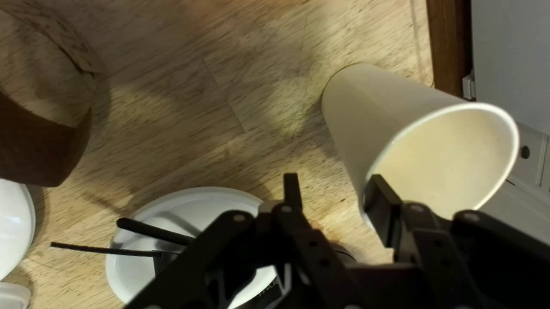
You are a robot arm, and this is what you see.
Compare the depth of pixel (514,187) and the white bowl at pixel (201,195). Which is farther?
(1) the white bowl at pixel (201,195) (2) pixel (514,187)
Answer:
2
Between pixel (71,288) and pixel (307,70), which is further from where the shot was taken?
(1) pixel (71,288) (2) pixel (307,70)
Answer:
1
Is pixel (284,80) more distant from the camera than 10 cm?
(1) Yes (2) No
Answer:
1
Identify the one closer to the camera: pixel (54,63) or pixel (145,138).
(1) pixel (54,63) (2) pixel (145,138)
Answer:
1
